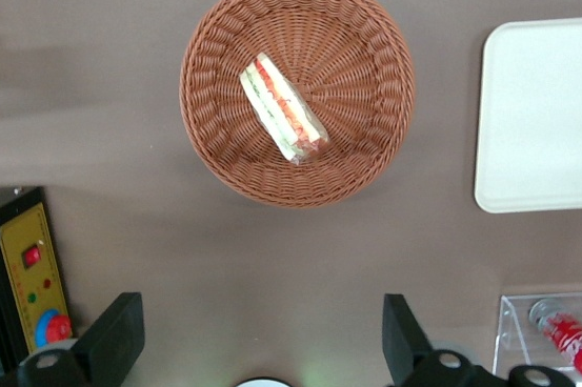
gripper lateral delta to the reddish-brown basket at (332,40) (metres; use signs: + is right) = 0.061
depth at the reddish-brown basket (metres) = 0.531
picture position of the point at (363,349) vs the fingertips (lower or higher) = lower
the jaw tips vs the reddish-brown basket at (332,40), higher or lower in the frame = lower
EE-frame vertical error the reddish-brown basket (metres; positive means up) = 0.157
